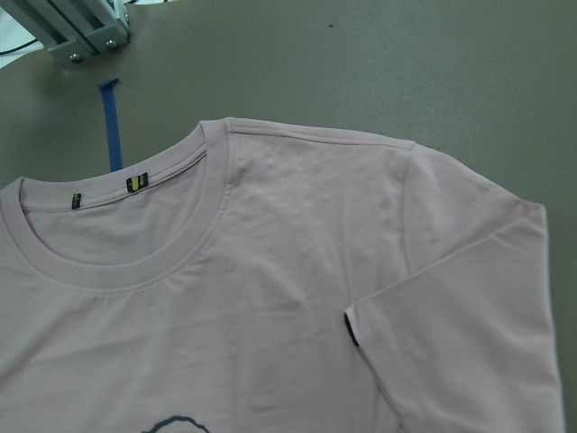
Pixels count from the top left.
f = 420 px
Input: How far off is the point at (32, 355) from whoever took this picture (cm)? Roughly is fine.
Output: The point at (32, 355) sits about 29 cm away.
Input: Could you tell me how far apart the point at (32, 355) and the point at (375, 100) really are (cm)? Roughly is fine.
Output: Somewhere around 30 cm.
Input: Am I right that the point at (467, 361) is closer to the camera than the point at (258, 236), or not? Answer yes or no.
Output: Yes
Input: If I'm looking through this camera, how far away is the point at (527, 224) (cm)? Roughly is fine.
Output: The point at (527, 224) sits about 25 cm away.
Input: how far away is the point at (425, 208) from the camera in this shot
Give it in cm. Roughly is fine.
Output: About 26 cm.
